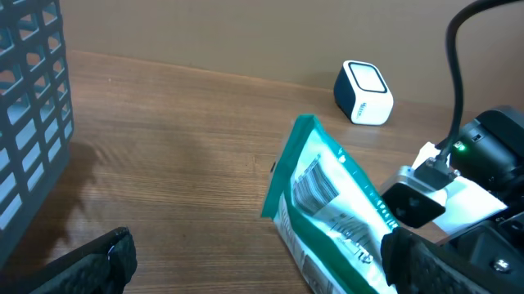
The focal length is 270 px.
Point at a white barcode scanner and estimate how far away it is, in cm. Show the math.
Position in the image: (361, 91)
Edges: (334, 92), (390, 92)
Size in the image = 390 - 334 = 56 px
True size ≈ 11.1 cm
Depth = focal length × true size / size in the image = 270 × 11.1 / 56 = 53.5 cm
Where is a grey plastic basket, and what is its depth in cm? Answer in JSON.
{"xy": [35, 92], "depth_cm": 22.9}
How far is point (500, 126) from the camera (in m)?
0.214
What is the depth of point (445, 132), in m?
0.593
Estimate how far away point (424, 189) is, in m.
0.195
